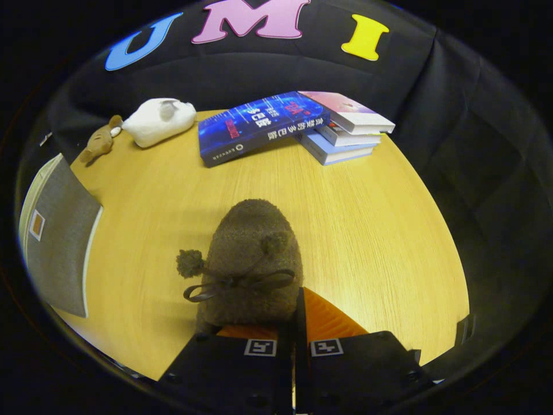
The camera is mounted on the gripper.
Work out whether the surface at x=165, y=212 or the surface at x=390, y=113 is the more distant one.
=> The surface at x=390, y=113.
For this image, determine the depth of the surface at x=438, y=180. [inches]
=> 22.6 inches.
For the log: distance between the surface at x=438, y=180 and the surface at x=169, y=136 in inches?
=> 38.3 inches.
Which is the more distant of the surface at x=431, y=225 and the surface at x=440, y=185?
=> The surface at x=440, y=185.
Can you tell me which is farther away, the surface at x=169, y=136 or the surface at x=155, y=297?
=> The surface at x=169, y=136.
